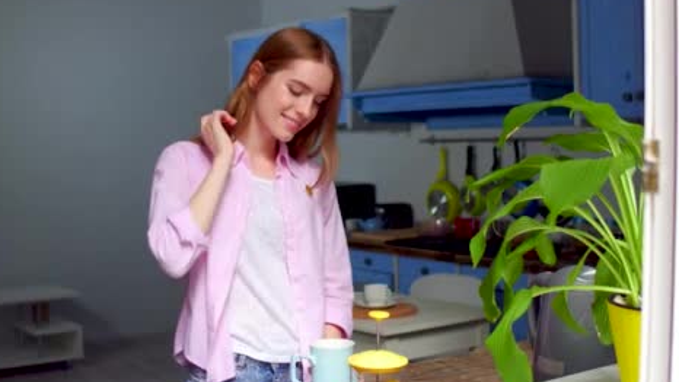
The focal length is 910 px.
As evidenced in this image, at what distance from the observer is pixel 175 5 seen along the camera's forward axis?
21.4 ft

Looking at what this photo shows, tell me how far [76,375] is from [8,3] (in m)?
2.41

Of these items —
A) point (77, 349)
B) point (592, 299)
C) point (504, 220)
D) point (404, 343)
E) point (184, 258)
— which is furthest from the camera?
point (77, 349)

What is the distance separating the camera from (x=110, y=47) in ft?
20.5

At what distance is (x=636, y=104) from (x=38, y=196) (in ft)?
12.7

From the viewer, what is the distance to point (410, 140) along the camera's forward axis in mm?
5502

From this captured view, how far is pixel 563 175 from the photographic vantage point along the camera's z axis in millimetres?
903

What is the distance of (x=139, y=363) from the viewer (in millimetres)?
5644

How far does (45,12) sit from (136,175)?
122 cm

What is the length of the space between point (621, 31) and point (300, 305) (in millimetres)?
2640

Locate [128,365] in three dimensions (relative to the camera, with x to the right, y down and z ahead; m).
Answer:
(-1.29, 1.06, 5.60)

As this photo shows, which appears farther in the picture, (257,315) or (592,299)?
(257,315)

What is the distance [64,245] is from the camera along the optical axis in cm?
614

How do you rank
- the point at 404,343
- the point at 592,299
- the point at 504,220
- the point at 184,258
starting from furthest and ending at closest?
1. the point at 504,220
2. the point at 404,343
3. the point at 184,258
4. the point at 592,299

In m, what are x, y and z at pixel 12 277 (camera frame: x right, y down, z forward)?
(-2.11, 0.56, 5.95)

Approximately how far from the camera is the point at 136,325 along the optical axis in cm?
644

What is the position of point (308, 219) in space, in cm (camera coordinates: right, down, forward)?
(-7, 6, 206)

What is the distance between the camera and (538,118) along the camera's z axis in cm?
453

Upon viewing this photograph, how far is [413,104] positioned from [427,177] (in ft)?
2.31

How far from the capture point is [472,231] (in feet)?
15.2

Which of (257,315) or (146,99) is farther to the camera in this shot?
(146,99)

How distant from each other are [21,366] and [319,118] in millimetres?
3971

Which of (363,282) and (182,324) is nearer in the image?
(182,324)
